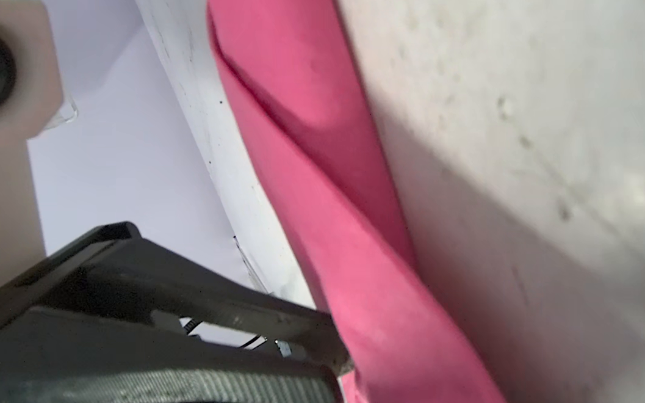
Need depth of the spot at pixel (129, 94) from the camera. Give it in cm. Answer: Around 65.8 centimeters.
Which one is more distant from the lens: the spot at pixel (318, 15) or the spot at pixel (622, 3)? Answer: The spot at pixel (318, 15).
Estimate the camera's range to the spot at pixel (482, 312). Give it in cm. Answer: Around 7.3 centimeters.
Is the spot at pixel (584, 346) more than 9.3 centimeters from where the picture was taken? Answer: Nope.
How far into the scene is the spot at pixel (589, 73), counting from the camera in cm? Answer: Around 3.5 centimeters.
